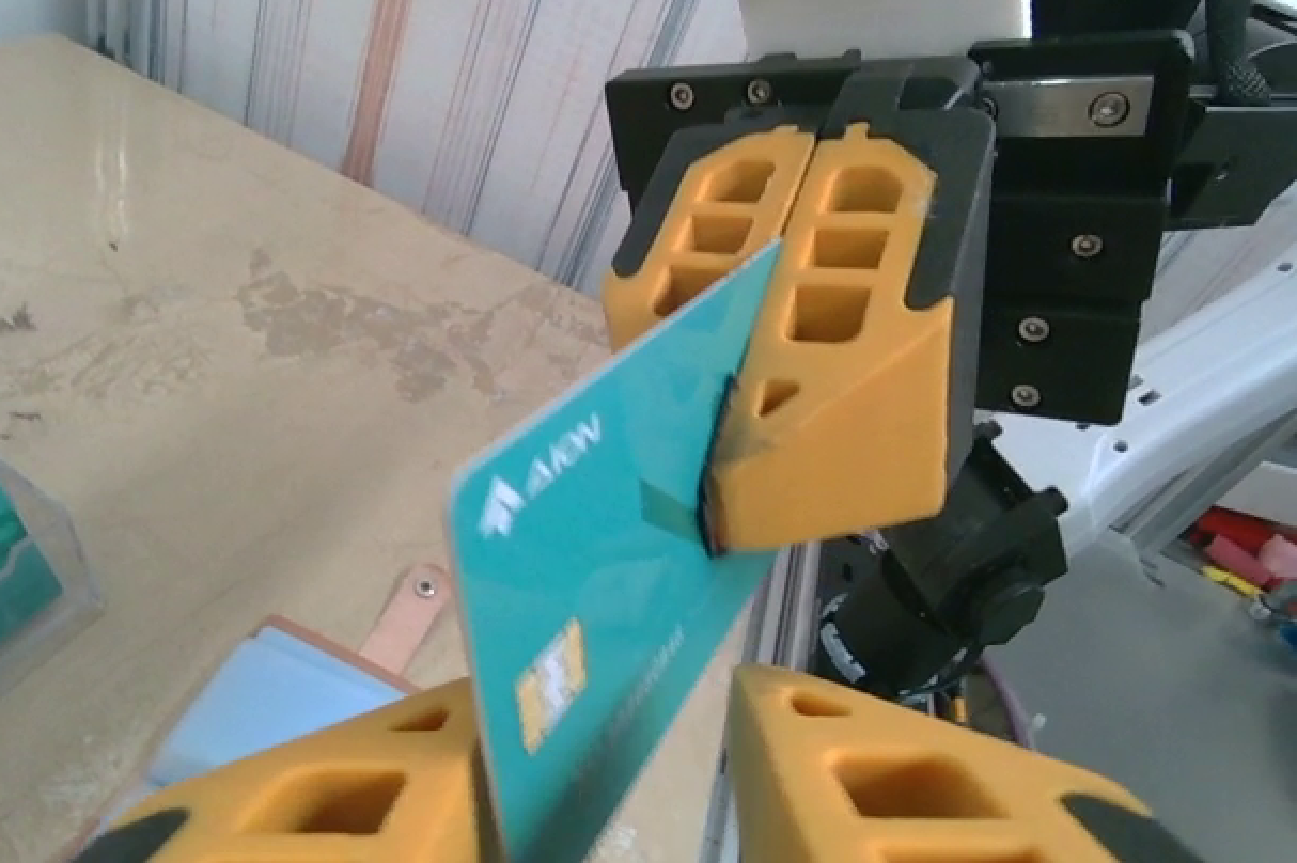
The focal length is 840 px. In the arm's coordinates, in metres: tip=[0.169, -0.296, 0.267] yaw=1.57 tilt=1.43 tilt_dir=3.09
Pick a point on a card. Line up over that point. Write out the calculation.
Card: at (592, 599)
Spot straight below the gripper: (611, 704)
Error right in the image: about -0.008 m
Error up in the image: about -0.001 m
Image right, in the arm's axes = (cos(yaw), sin(yaw)) = (cos(1.57), sin(1.57)) = (0.001, 1.000)
Image up, in the arm's axes = (-sin(yaw), cos(yaw)) = (-1.000, 0.001)
Move = error right * image right + error up * image up = -0.008 * (0.001, 1.000) + (-0.001) * (-1.000, 0.001) = (0.001, -0.008) m
Goal = tip + move = (0.169, -0.296) + (0.001, -0.008) = (0.170, -0.304) m
Distance to move = sqrt(0.001^2 + (-0.008)^2) = 0.008 m
Lined up before the move (within 0.02 m)? 0.008 < 0.02, so yes
